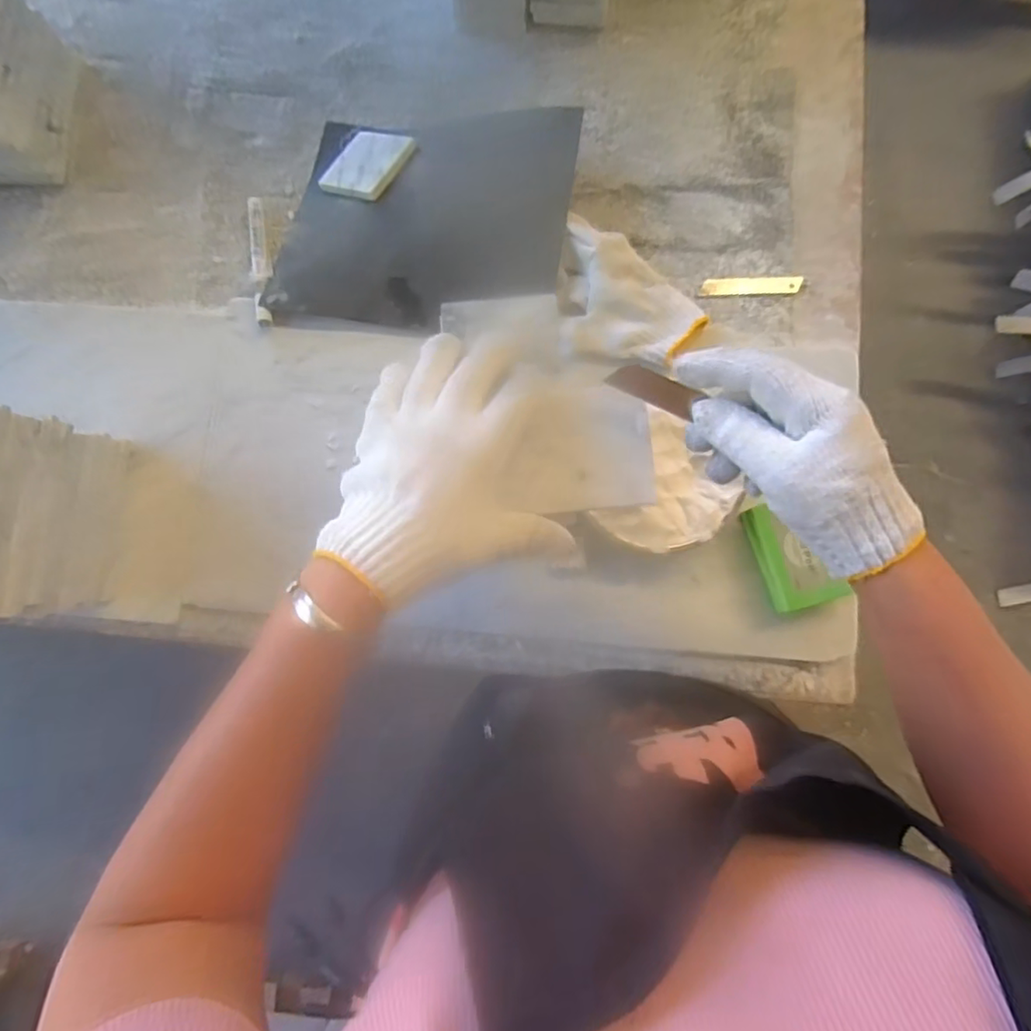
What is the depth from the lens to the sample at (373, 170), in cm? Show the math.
Opposite edges: (318, 185), (415, 140)
Real size across the line of sight ~ 10.6 cm
Size in the image = sqrt((415 - 318)**2 + (185 - 140)**2) = 107 px
Focal length ~ 590 px
Depth = focal length * real size / size in the image = 590 * 10.6 / 107 = 58.4 cm
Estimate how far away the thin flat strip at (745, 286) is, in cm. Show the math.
Opposite edges: (700, 288), (803, 285)
Real size across the line of sight ~ 10.3 cm
Size in the image = sqrt((803 - 700)**2 + (288 - 285)**2) = 103 px
Depth = focal length * real size / size in the image = 590 * 10.3 / 103 = 59.0 cm
